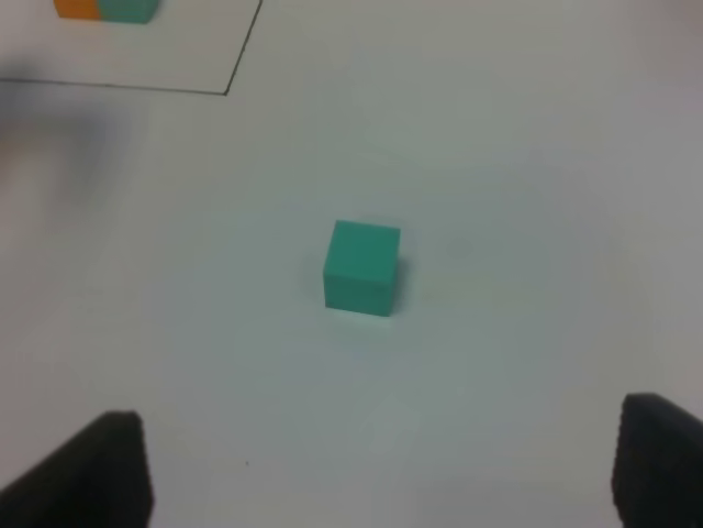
Q1. Give me the depth of the spot at x=491, y=248. Give it in cm.
A1. 44.9 centimetres

Q2. Give me the depth of the teal cube at x=363, y=267. Give it in cm.
A2. 39.1 centimetres

Q3. Give me the depth of the spot at x=449, y=355. Give it in cm.
A3. 39.9 centimetres

Q4. Give me the depth of the spot at x=210, y=143. Give it in cm.
A4. 50.8 centimetres

Q5. Give me the depth of the spot at x=236, y=273. Give it in cm.
A5. 43.5 centimetres

